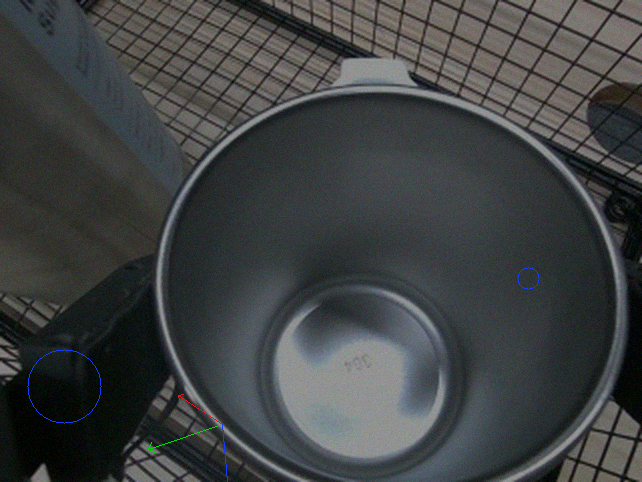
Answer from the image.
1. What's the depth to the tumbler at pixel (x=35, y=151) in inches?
3.8 inches
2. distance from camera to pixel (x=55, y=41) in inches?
3.7 inches
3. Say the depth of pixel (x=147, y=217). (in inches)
5.8 inches
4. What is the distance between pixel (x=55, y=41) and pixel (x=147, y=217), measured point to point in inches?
2.5 inches
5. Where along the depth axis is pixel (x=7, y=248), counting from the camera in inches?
4.4 inches
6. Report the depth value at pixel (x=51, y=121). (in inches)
3.8 inches
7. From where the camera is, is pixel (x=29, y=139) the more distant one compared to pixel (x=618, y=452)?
no
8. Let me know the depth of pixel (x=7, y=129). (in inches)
3.5 inches
